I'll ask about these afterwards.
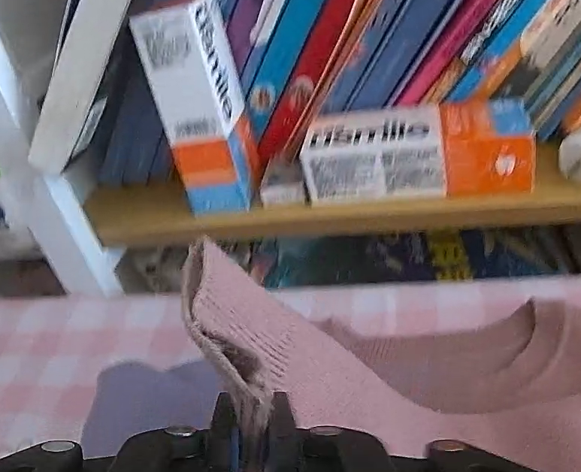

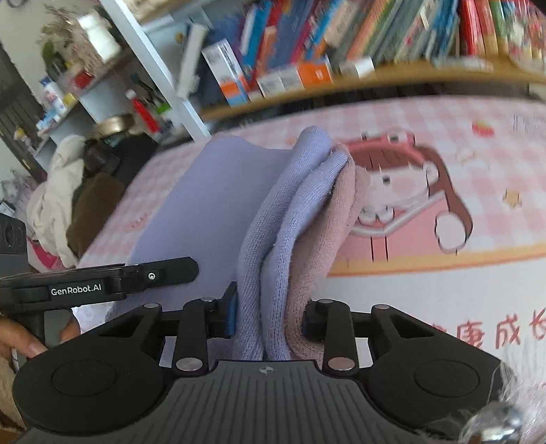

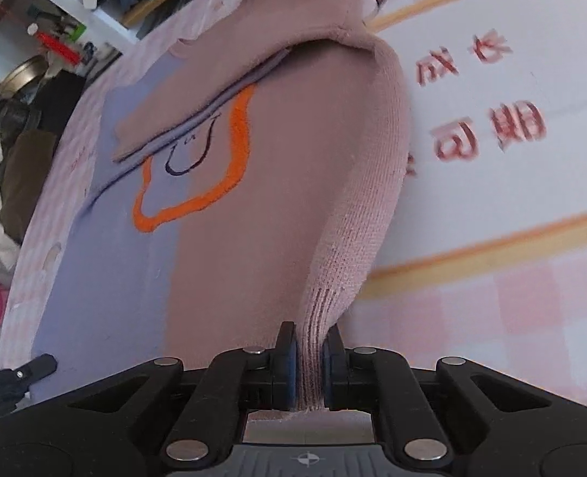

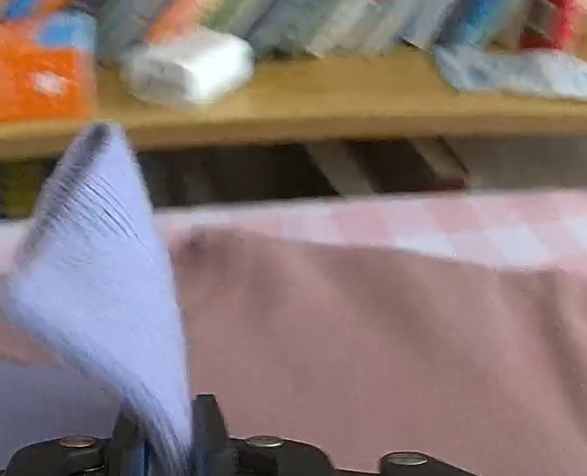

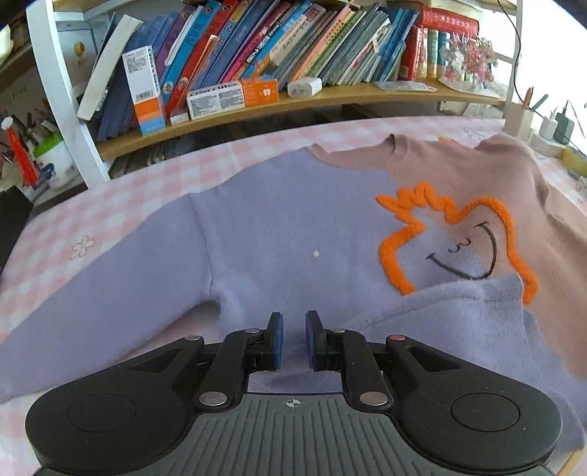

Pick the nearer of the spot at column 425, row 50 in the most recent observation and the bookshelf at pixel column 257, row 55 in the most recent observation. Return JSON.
{"answer": "bookshelf at pixel column 257, row 55 in the most recent observation"}
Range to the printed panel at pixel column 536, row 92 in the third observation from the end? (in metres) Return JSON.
{"answer_m": 0.18}
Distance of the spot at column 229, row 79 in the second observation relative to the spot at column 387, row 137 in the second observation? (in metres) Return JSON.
{"answer_m": 0.34}
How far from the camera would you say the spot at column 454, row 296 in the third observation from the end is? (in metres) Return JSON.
{"answer_m": 0.17}
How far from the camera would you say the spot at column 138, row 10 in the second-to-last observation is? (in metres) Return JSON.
{"answer_m": 0.36}
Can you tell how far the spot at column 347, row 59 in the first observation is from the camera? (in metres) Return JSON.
{"answer_m": 0.36}
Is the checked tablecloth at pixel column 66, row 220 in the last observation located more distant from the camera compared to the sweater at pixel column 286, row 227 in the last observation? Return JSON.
{"answer": true}
